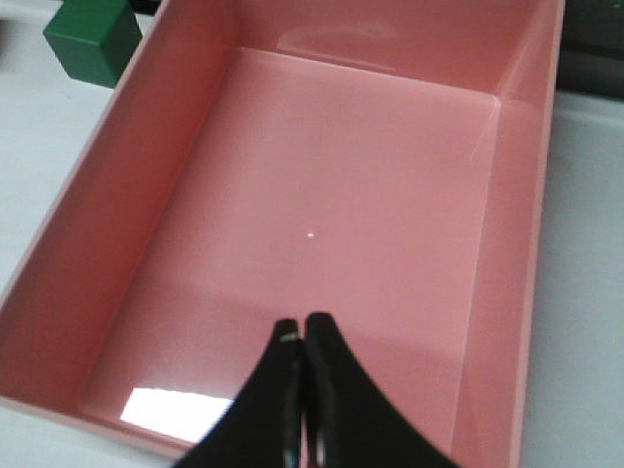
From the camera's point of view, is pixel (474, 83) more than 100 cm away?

No.

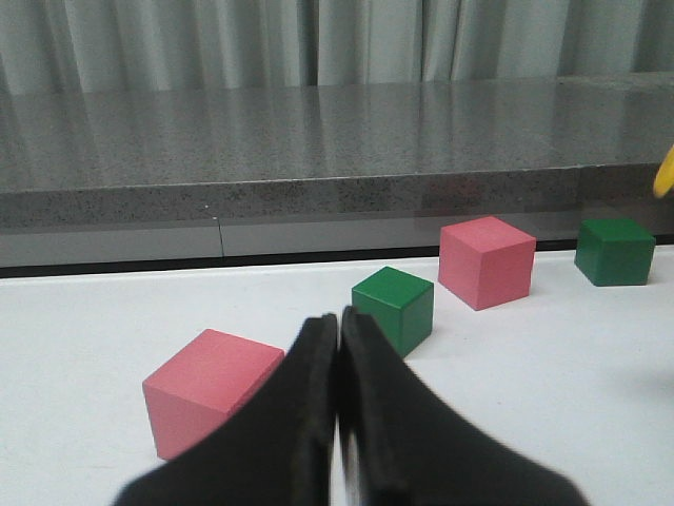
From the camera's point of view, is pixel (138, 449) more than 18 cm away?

Yes.

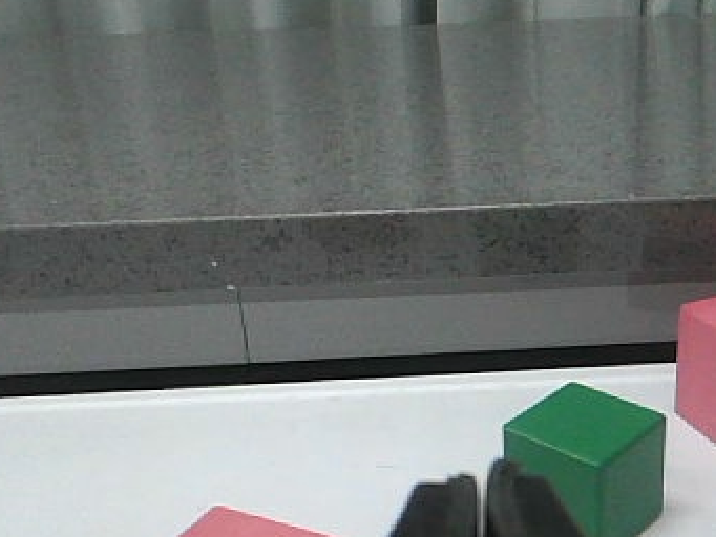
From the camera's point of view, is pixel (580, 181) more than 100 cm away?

No.

